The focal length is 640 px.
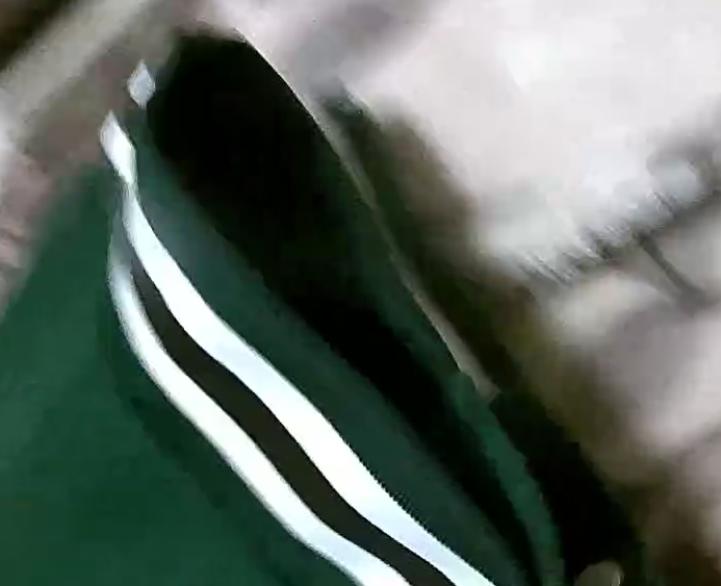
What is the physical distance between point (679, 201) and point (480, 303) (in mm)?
69

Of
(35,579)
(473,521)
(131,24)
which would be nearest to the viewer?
(473,521)

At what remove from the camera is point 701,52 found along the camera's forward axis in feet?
0.548

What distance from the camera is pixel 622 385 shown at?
0.170 metres

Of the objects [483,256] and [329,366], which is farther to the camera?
[483,256]

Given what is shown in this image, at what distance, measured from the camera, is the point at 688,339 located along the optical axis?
0.160m

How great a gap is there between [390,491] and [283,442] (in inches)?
1.05

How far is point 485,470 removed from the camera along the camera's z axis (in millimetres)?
118

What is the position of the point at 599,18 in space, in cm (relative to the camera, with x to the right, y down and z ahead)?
(6.9, -9.3, 18.9)

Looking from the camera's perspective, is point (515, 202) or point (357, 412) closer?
point (357, 412)

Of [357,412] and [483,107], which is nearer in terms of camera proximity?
[357,412]

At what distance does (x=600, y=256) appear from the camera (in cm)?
17.9

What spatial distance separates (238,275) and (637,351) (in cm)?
10.9

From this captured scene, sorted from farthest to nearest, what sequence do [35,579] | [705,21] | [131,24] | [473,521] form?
[131,24] → [35,579] → [705,21] → [473,521]

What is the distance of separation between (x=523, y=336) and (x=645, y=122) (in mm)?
75

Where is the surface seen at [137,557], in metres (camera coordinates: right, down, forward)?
(-0.095, 0.098, 0.238)

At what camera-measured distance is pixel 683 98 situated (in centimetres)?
16.9

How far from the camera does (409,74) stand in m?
0.234

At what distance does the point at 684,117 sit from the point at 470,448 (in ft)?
0.388

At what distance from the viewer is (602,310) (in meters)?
0.177

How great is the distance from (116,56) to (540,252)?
1.190ft

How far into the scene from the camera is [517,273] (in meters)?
0.195

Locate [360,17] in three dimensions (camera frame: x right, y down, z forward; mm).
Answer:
(-7, -116, 257)
